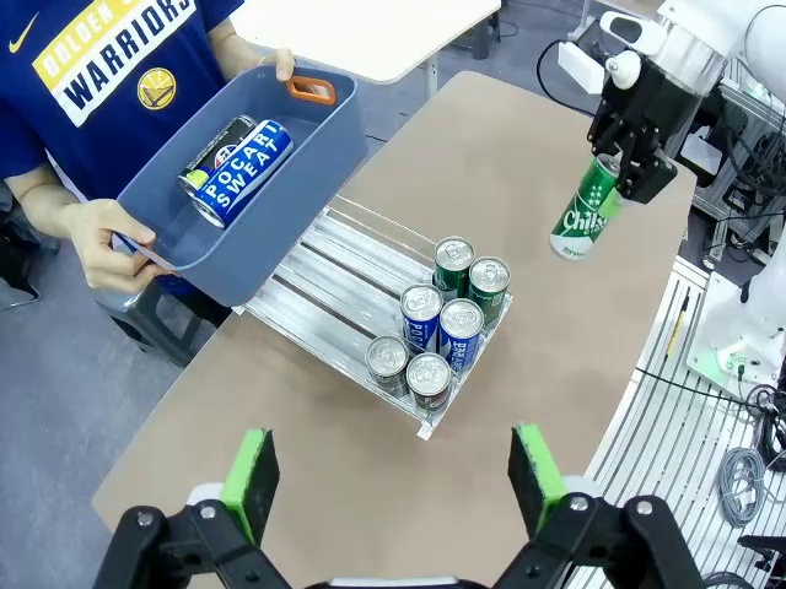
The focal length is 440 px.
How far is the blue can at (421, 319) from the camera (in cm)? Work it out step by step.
True size ~ 3.9 cm
Opposite edges: (404, 319), (437, 319)
Size in the image = 437 - 404 = 33 px
Distance from the camera = focal length * true size / size in the image = 440 * 3.9 / 33 = 52.0 cm
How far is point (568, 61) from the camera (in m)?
0.35
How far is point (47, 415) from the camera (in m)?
1.53
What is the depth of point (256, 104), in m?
0.54
